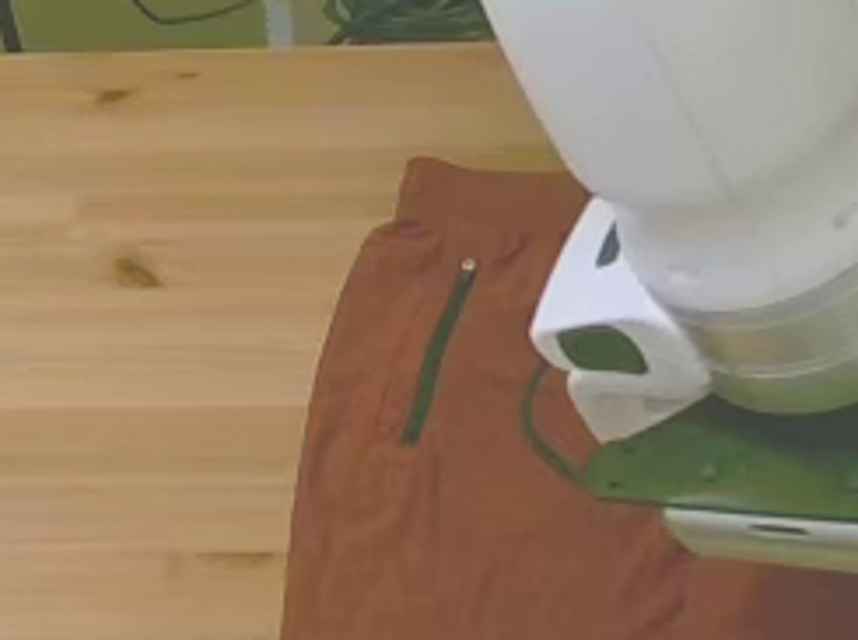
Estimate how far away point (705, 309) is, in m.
0.375
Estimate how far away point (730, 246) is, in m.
0.359
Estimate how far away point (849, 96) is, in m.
0.345
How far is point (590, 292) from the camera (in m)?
0.433
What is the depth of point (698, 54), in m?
0.321
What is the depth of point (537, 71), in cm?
34.2
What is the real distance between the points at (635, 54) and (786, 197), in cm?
6.1
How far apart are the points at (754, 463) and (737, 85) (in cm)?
18.9
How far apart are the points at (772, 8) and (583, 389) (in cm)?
18.8
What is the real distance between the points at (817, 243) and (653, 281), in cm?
4.9
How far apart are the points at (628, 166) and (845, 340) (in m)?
0.082
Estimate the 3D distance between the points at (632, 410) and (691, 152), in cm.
16.7
